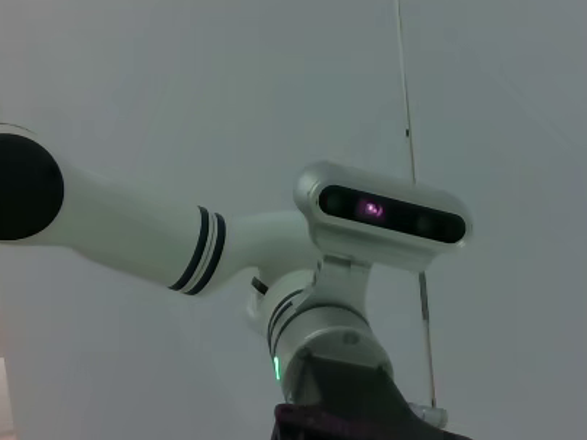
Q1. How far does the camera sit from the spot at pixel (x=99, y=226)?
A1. 18.6 in.

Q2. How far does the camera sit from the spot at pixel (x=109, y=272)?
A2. 31.5 in.

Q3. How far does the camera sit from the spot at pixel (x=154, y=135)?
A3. 31.0 in.

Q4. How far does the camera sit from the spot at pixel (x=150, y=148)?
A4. 31.0 in.

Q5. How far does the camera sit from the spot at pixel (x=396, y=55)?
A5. 30.3 in.

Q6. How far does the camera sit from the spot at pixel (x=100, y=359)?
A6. 31.8 in.

